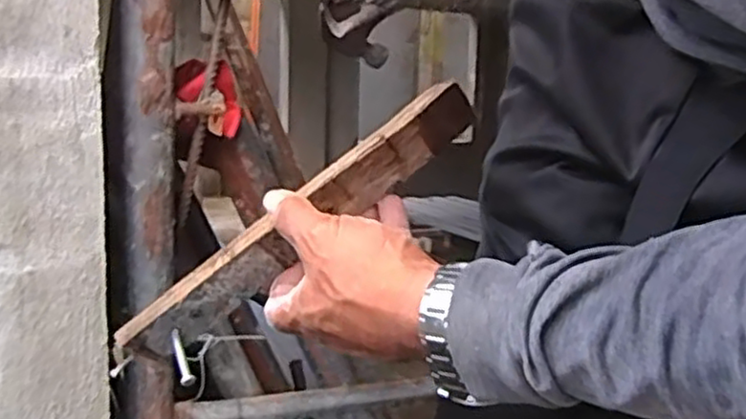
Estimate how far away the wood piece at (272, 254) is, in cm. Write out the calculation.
Endpoints: (135, 350), (465, 96)
Real span: about 25.7 cm
Span in pixels = sqrt((465 - 135)^2 + (350 - 96)^2) = 416 px
Focal length: about 720 px
Depth = focal length * real span / span in pixels = 720 * 25.7 / 416 = 44.5 cm
